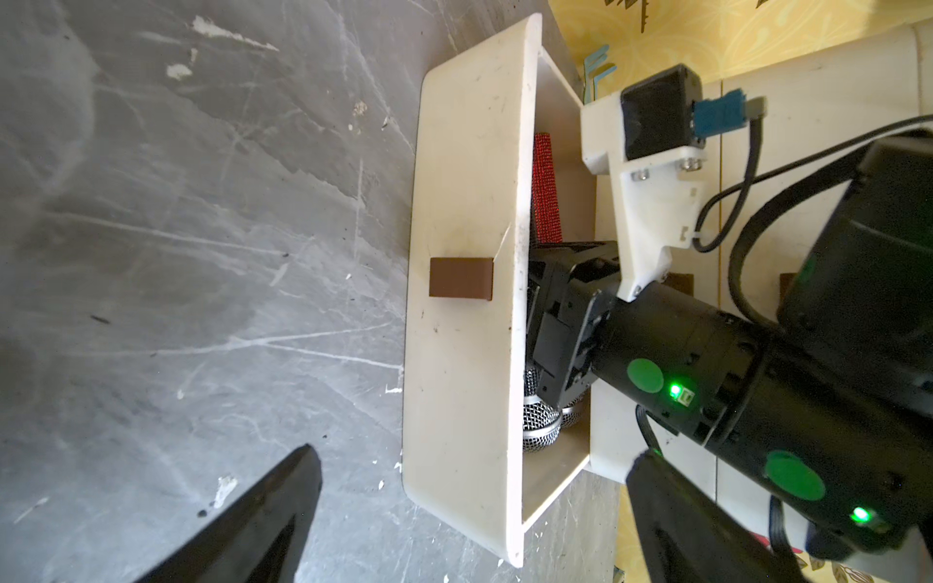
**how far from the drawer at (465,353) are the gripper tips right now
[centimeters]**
~7.5 cm

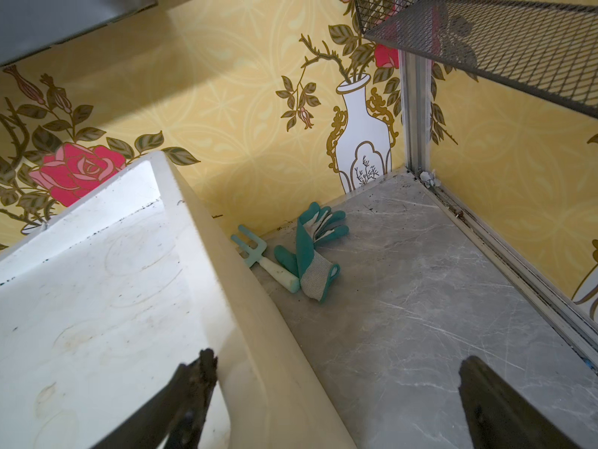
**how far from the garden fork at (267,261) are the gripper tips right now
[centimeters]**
~39.6 cm

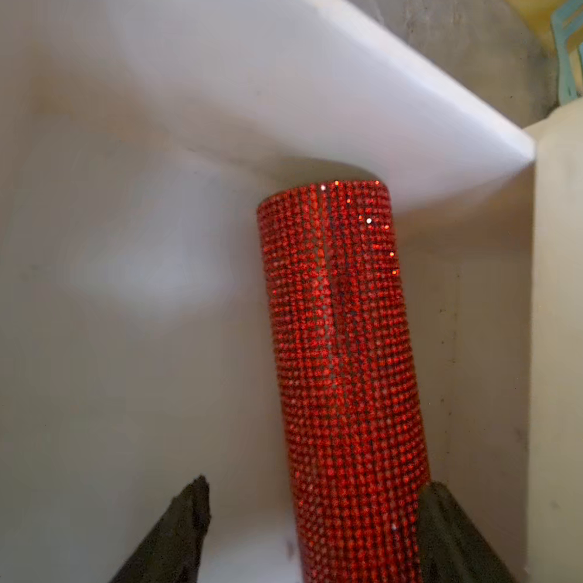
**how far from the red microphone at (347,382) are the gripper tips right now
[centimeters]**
~2.9 cm

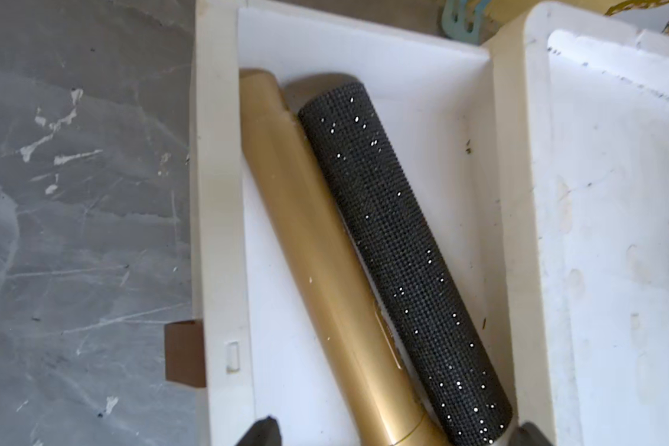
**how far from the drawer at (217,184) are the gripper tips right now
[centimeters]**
~9.1 cm

